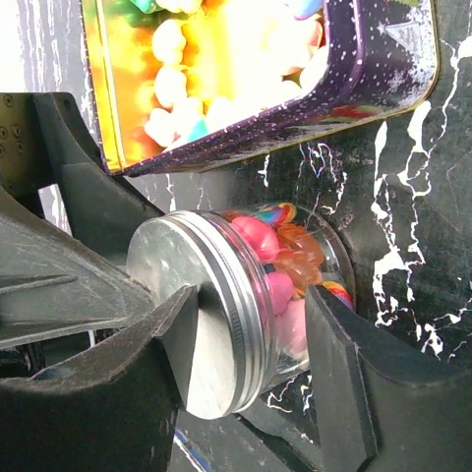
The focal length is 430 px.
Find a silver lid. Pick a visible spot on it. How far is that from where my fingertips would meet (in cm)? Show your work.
Where the fingertips would meet: pixel (251, 295), depth: about 14.9 cm
Silver lid: pixel (188, 251), depth: about 15.1 cm
Ahead = object depth - fingertip depth = 15.1 - 14.9 = 0.2 cm
Right of the fingertips: about -2.3 cm
Down from the fingertips: about -1.5 cm
Distance = sqrt(ahead^2 + right^2 + down^2) = sqrt(0.2^2 + (-2.3)^2 + (-1.5)^2) = 2.8 cm
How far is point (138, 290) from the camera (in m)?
0.173
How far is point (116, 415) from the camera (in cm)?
6.7
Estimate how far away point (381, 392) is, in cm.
6.5
